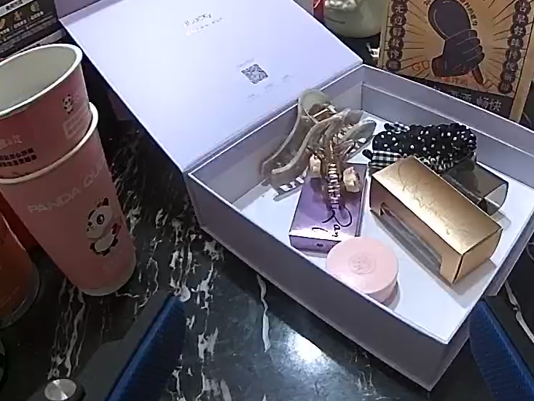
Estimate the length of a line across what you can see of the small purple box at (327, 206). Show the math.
True size ≈ 5.1 cm
Edge pixels: (298, 201), (362, 212)
Size in pixels = √((362 − 298)² + (212 − 201)²) = 65 px
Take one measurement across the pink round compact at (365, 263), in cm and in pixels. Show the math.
True size ≈ 4.9 cm
Edge pixels: (333, 247), (396, 280)
Size in pixels = √((396 − 333)² + (280 − 247)²) = 71 px
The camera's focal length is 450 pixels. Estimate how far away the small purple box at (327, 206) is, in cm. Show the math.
Distance = focal length × true size / size in pixels = 450 × 5.1 / 65 = 35.3 cm
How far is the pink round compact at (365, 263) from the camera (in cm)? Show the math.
Distance = focal length × true size / size in pixels = 450 × 4.9 / 71 = 31.1 cm
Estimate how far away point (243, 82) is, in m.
0.38
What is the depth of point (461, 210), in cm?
31.1
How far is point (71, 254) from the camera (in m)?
0.27
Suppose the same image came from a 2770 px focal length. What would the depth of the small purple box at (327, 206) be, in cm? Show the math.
Distance = focal length × true size / size in pixels = 2770 × 5.1 / 65 = 217.3 cm
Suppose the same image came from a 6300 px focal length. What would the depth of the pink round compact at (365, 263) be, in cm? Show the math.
Distance = focal length × true size / size in pixels = 6300 × 4.9 / 71 = 434.8 cm
